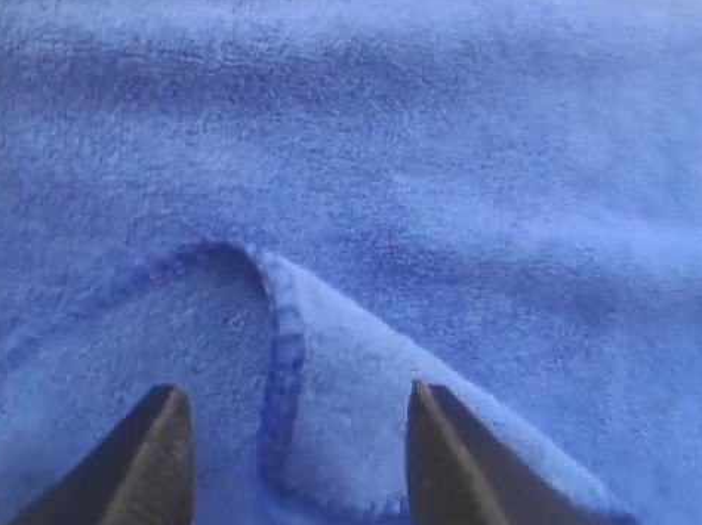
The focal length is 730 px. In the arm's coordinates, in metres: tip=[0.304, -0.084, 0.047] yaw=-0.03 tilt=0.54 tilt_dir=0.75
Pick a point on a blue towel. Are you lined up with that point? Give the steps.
Blue towel: pixel (286, 169)
Where the gripper would land: (254, 411)
Offset right in the picture ≈ 0.013 m
Offset up in the picture ≈ 0.048 m
Picture right, in the arm's axes = (cos(yaw), sin(yaw)) = (cos(-0.03), sin(-0.03)) = (1.000, -0.030)
Picture up, in the arm's axes = (-sin(yaw), cos(yaw)) = (0.030, 1.000)
Move = offset right * picture right + offset up * picture up = 0.013 * (1.000, -0.030) + 0.048 * (0.030, 1.000) = (0.014, 0.048) m
Target = tip + move = (0.304, -0.084) + (0.014, 0.048) = (0.318, -0.036) m
Distance to move = sqrt(0.014^2 + 0.048^2) = 0.050 m
Lined up (within 0.02 m)? 0.050 >= 0.02, so no
